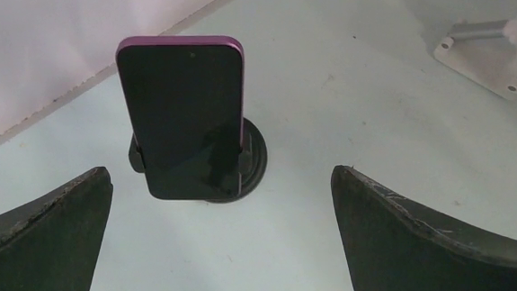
The gap between the jaw tips and the phone stand located at 247,160 is about 0.125 metres.
